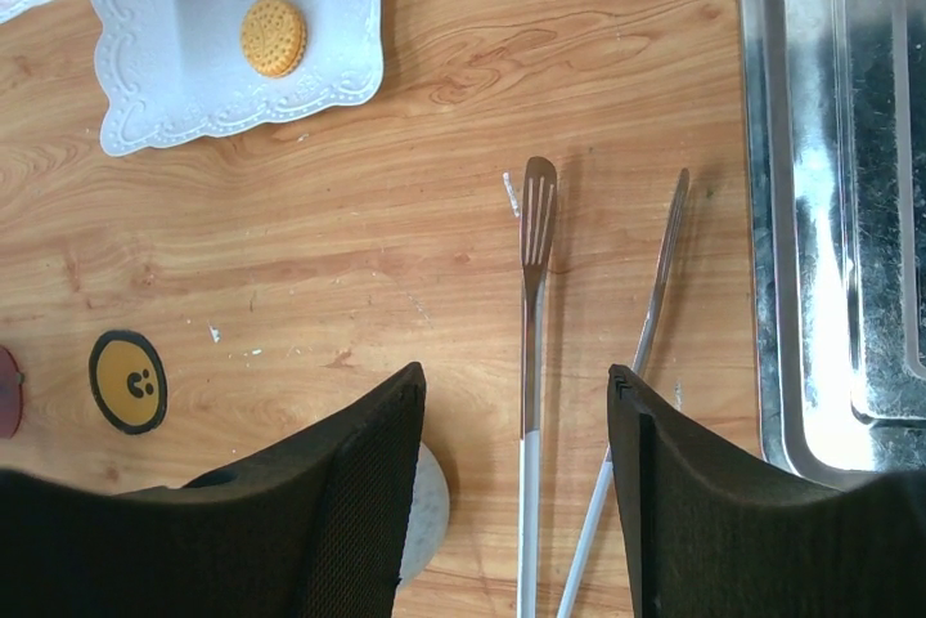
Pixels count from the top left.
Give me the fingertip distance to the round yellow biscuit. Tell me briefly.
From the end effector fingertips to the round yellow biscuit it is 32.6 centimeters.
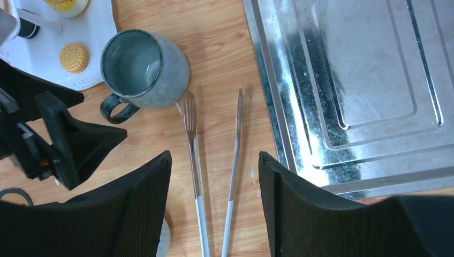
Give me the fingertip distance to the round yellow biscuit. Tell me briefly.
From the end effector fingertips to the round yellow biscuit it is 35.0 centimeters.
